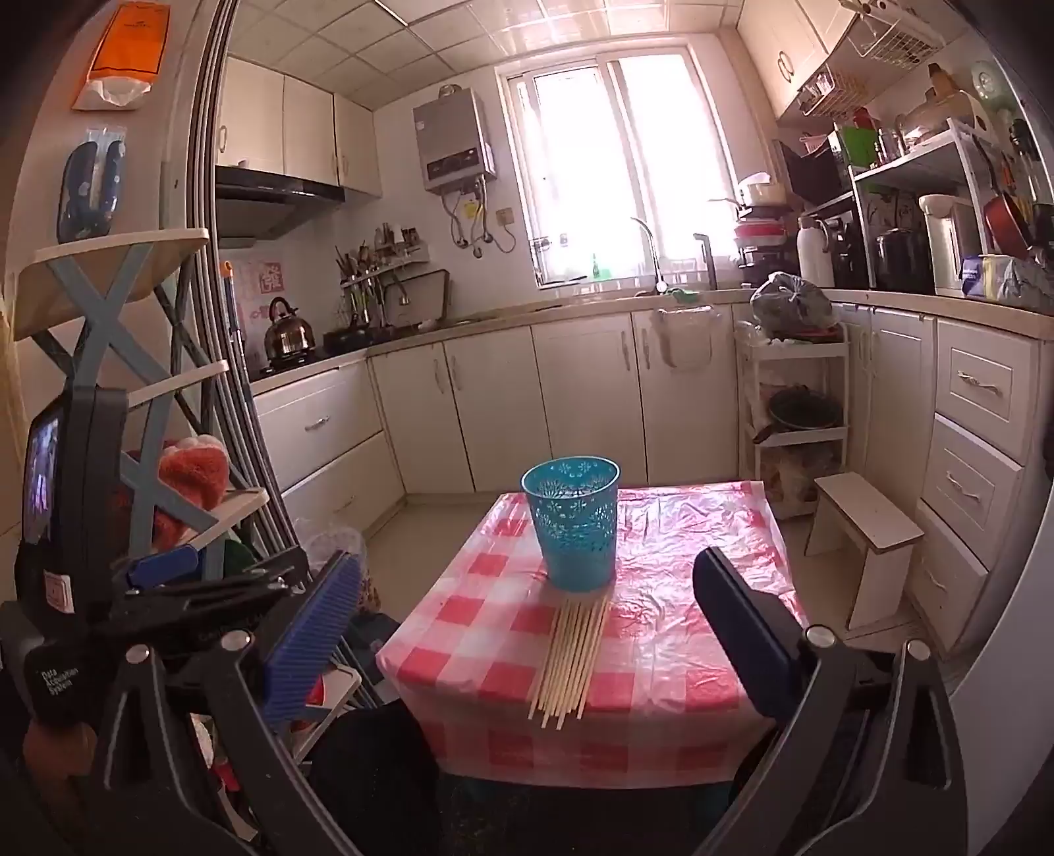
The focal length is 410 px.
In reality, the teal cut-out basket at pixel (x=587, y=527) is 10.9 centimetres wide.
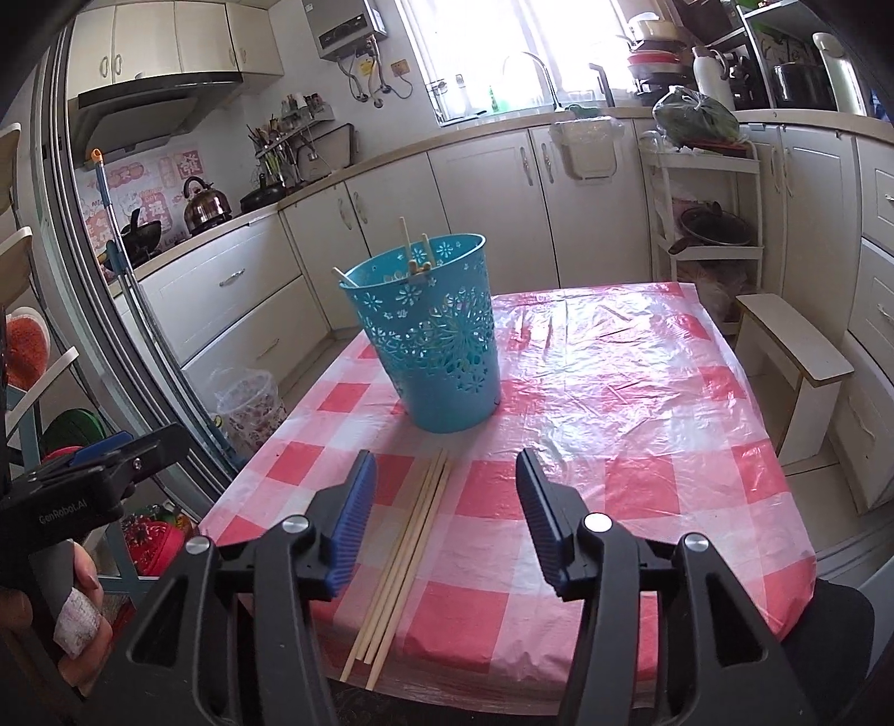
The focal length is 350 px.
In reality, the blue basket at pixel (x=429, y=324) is 10.3 centimetres wide.
